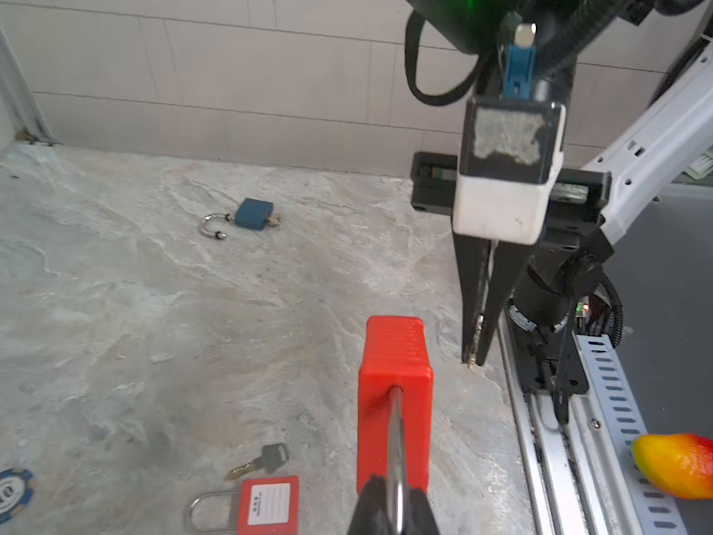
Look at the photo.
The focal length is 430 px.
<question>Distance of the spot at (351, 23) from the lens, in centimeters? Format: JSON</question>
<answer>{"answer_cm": 60.2}</answer>
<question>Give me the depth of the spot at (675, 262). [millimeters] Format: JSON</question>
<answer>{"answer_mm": 571}</answer>
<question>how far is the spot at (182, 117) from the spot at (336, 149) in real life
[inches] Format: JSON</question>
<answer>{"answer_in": 10.0}</answer>
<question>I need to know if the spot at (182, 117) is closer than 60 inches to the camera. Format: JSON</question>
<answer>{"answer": true}</answer>
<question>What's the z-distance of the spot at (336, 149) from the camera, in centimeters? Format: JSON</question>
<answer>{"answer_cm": 73.7}</answer>
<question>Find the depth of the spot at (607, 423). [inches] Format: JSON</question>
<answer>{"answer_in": 16.3}</answer>
